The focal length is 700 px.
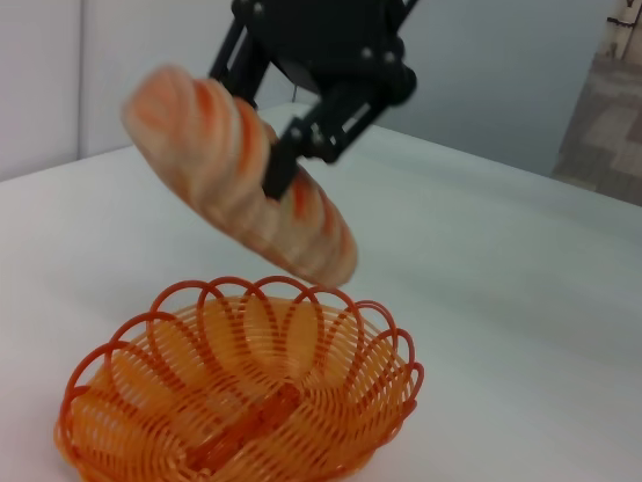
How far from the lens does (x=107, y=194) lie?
1.838 feet

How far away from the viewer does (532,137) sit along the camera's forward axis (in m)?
0.925

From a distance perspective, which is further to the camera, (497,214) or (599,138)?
(599,138)

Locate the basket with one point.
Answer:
(241,418)

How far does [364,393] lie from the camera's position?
1.199ft

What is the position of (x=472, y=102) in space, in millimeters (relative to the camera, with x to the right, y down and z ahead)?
(196, -180, 924)

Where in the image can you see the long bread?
(239,180)

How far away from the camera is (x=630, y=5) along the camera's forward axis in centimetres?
509.5

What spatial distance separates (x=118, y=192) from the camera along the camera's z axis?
56.7 centimetres

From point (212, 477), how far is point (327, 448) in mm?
56

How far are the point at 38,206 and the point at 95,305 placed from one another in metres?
0.140

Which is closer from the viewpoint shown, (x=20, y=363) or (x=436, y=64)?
(x=20, y=363)

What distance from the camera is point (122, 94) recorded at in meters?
0.630

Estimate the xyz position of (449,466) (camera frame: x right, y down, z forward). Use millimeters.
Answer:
(62, 110, 346)

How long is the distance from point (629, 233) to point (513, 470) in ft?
1.402

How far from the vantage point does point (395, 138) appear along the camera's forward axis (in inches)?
34.20

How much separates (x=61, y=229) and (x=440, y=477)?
1.008 ft

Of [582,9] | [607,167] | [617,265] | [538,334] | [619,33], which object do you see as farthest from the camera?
[619,33]

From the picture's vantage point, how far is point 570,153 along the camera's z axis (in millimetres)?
2805
